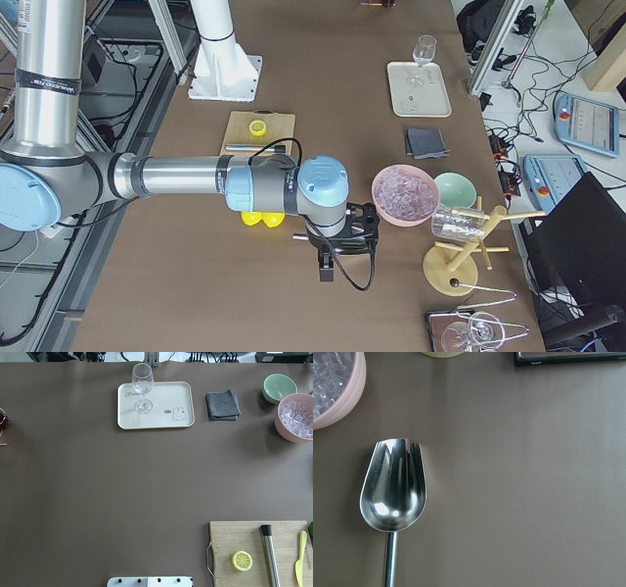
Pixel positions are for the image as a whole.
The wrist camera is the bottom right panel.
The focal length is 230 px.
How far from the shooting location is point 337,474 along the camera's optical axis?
14.91 inches

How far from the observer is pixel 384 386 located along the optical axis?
0.388 meters

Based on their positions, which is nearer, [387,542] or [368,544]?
[387,542]

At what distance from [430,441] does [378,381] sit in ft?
0.455

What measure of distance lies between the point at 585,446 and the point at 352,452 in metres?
0.392

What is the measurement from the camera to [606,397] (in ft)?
1.267

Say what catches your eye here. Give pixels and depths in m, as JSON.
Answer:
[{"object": "metal scoop", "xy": [394, 486], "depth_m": 0.355}]

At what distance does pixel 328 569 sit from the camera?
0.369 m

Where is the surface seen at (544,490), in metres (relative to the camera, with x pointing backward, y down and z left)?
(-0.377, 0.037, -0.124)

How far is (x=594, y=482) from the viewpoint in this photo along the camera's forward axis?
0.378 m

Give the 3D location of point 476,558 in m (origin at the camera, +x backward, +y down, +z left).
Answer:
(-0.371, 0.147, -0.011)

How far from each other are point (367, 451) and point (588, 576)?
42.1cm

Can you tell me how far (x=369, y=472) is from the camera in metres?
0.349

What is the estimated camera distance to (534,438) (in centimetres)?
38.2

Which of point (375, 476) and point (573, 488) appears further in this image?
point (573, 488)

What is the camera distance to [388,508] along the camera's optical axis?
0.351 m

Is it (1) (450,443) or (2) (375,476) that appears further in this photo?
(1) (450,443)

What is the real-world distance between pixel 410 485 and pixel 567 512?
25.9 cm
